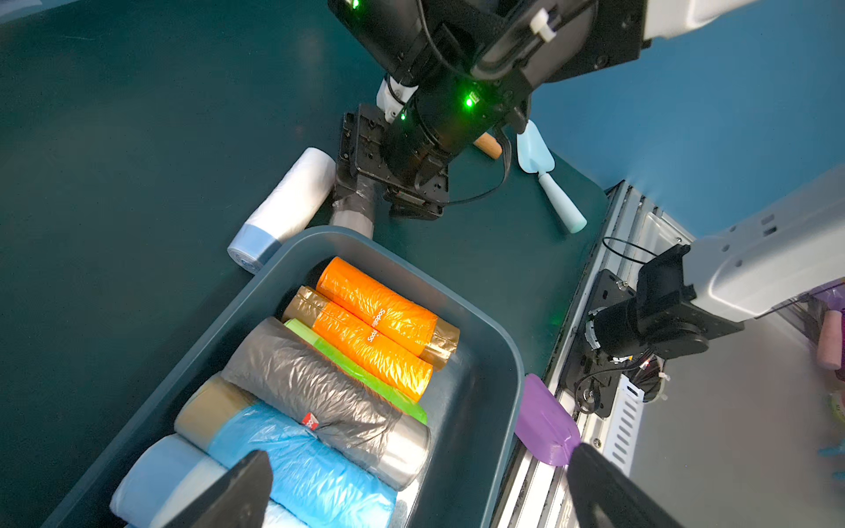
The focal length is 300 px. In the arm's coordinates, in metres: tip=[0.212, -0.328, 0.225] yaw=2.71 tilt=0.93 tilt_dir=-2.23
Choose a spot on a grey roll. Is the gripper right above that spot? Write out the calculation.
Grey roll: at (277, 367)
Spot straight below the gripper: (367, 440)
Gap right in the image ≈ -0.064 m
Gap up in the image ≈ 0.042 m
Image right, in the arm's axes = (cos(yaw), sin(yaw)) = (cos(2.71), sin(2.71)) = (-0.908, 0.418)
Image up, in the arm's axes = (-sin(yaw), cos(yaw)) = (-0.418, -0.908)
Move = gap right × image right + gap up × image up = -0.064 × (-0.908, 0.418) + 0.042 × (-0.418, -0.908) = (0.041, -0.065) m
New position = tip + move = (0.212, -0.328) + (0.041, -0.065) = (0.253, -0.393) m
Length of the move = √(0.041² + (-0.065)²) = 0.077 m
Lined up (within 0.02 m)? 0.077 ≥ 0.02, so no
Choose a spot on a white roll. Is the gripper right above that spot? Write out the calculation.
White roll: at (295, 200)
Spot straight below the gripper: (367, 440)
Gap right in the image ≈ -0.083 m
Gap up in the image ≈ 0.211 m
Image right, in the arm's axes = (cos(yaw), sin(yaw)) = (cos(2.71), sin(2.71)) = (-0.908, 0.418)
Image up, in the arm's axes = (-sin(yaw), cos(yaw)) = (-0.418, -0.908)
Move = gap right × image right + gap up × image up = -0.083 × (-0.908, 0.418) + 0.211 × (-0.418, -0.908) = (-0.013, -0.226) m
New position = tip + move = (0.212, -0.328) + (-0.013, -0.226) = (0.199, -0.554) m
Length of the move = √((-0.013)² + (-0.226)²) = 0.226 m
Lined up (within 0.02 m)? 0.226 ≥ 0.02, so no
